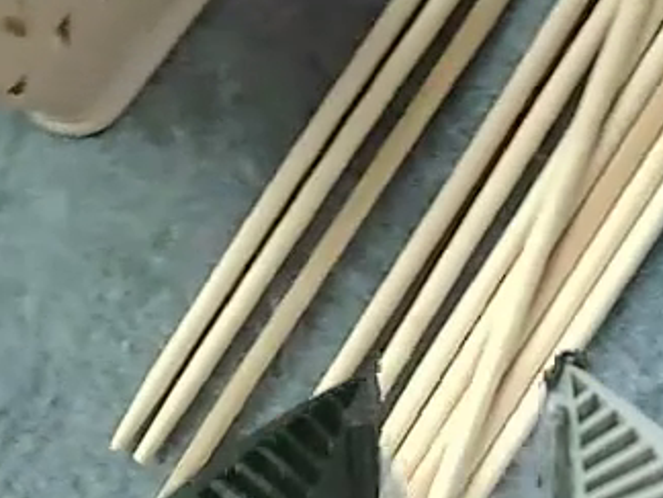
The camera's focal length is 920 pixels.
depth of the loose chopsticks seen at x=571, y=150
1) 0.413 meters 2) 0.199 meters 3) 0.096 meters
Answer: 2
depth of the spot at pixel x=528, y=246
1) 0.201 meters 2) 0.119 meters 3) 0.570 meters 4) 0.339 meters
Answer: 1
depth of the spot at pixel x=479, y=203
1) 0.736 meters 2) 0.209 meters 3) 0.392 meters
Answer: 2
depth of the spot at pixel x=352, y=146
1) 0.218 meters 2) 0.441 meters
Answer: 1
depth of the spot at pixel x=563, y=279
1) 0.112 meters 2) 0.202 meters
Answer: 2
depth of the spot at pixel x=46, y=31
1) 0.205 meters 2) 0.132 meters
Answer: 1
